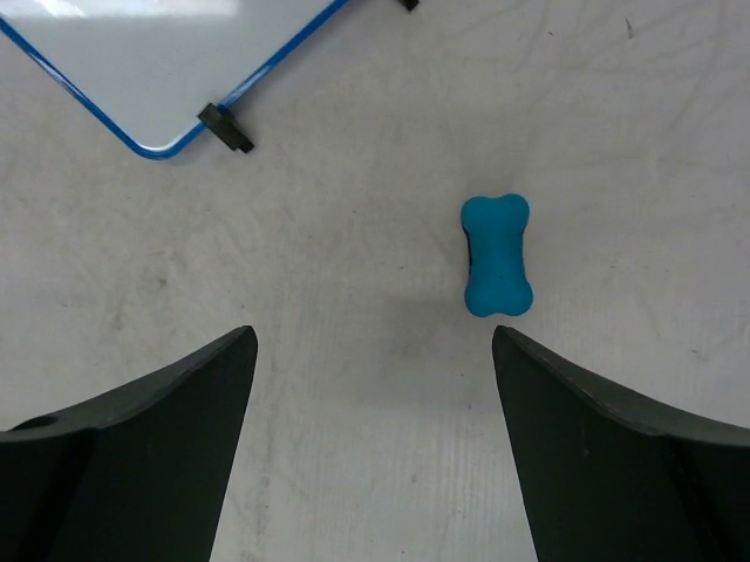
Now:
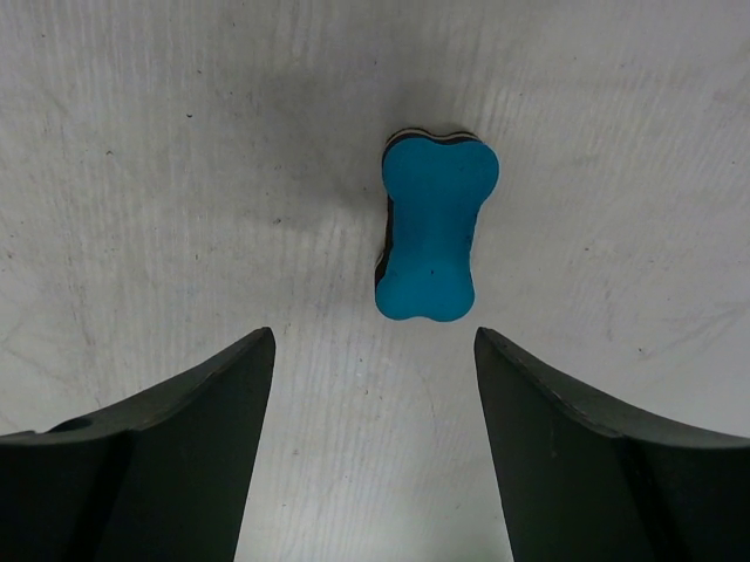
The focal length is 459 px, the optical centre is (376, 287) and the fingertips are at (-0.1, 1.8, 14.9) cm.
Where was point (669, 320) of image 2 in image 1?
[707, 321]
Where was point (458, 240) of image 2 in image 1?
[513, 252]
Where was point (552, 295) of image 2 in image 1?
[599, 305]
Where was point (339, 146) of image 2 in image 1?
[436, 218]
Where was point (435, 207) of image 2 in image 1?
[494, 232]
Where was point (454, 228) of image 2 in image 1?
[508, 244]
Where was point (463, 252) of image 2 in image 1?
[518, 260]
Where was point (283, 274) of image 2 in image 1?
[404, 305]
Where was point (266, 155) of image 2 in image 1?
[394, 227]
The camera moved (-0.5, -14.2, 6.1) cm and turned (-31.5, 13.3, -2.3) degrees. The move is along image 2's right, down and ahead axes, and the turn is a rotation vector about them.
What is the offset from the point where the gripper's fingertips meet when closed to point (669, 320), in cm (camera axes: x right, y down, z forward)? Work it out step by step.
Match in image 1: (707, 321)
Lens distortion: small
Corrected for the turn = (707, 321) rotated by (31.5, -13.3, 2.3) degrees = (593, 75)
Disparity in y = 75 - 320 = -245 px
Pixels from centre = 75 - 287 = -212 px
Depth = (focal length * move down - pixels from centre * move ahead) / disparity = (459 * (-14.2) - (-212) * 6.1) / (-245) = (-6517.8 - (-1293.2)) / (-245) = -5224.6 / (-245) = 21.3 cm
Right of the camera: about 13.8 cm
Down from the camera: about 1.5 cm
From the fingertips = (right, down, depth) - fingertips = (13.8, 1.5, 21.3) - (-0.1, 1.8, 14.9) = (13.9, -0.3, 6.4) cm
Would the fingertips close on that exact spot? no
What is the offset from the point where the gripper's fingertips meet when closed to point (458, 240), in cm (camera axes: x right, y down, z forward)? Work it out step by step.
Match in image 1: (513, 252)
Lens distortion: small
Corrected for the turn = (513, 252) rotated by (31.5, -13.3, 2.3) degrees = (424, -32)
Disparity in y = -32 - 240 = -272 px
Pixels from centre = -32 - 287 = -319 px
Depth = (focal length * move down - pixels from centre * move ahead) / disparity = (459 * (-14.2) - (-319) * 6.1) / (-272) = (-6517.8 - (-1945.9)) / (-272) = -4571.9 / (-272) = 16.8 cm
Right of the camera = (x - centre x) * depth / focal length = (458 - 376) * 16.8 / 459 = 3.0 cm
Down from the camera = (y - centre y) * depth / focal length = (240 - 287) * 16.8 / 459 = -1.7 cm
From the fingertips = (right, down, depth) - fingertips = (3.0, -1.7, 16.8) - (-0.1, 1.8, 14.9) = (3.1, -3.5, 1.9) cm
Would the fingertips close on that exact spot? no
